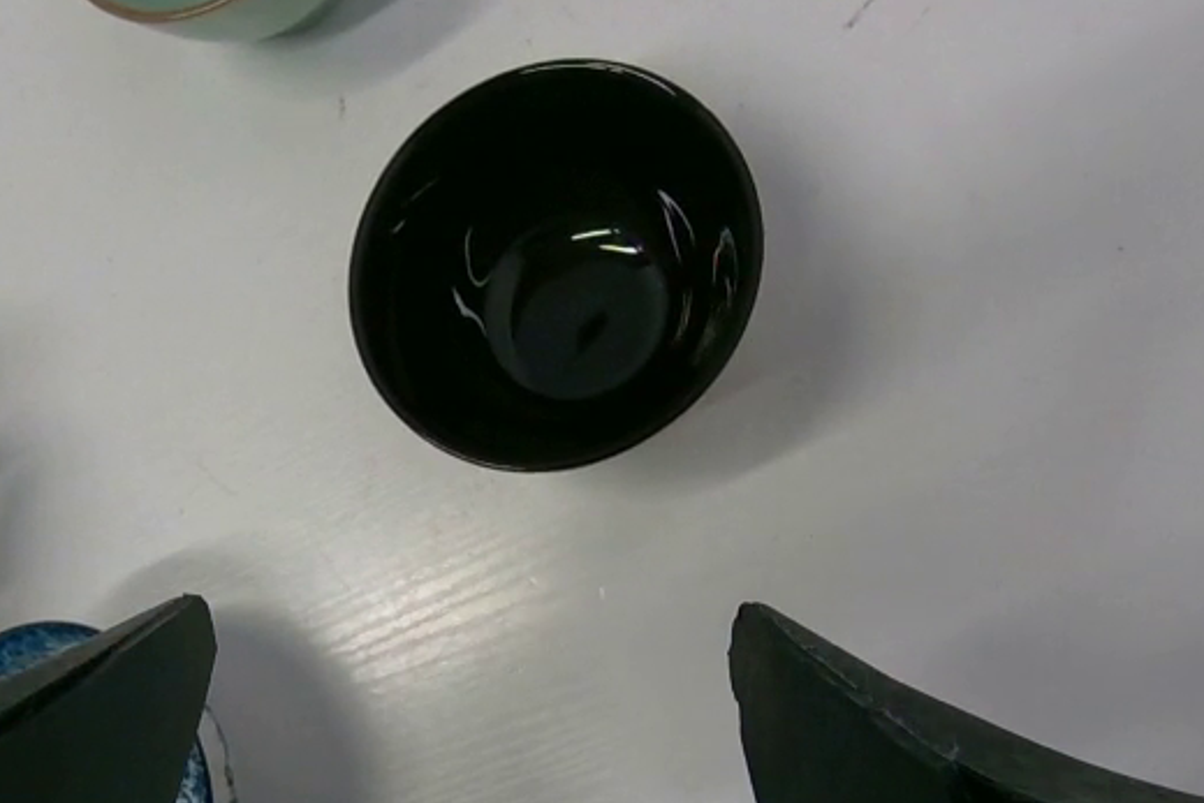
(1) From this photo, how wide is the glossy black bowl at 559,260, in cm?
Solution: 11.0
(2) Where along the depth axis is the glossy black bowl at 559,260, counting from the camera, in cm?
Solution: 28.3
